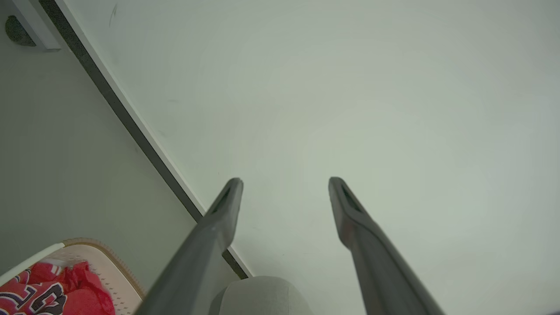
distance camera to the basket at (110, 258)	37.9cm
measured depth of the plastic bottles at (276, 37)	not in frame
camera depth of the surface at (337, 29)	57.1cm
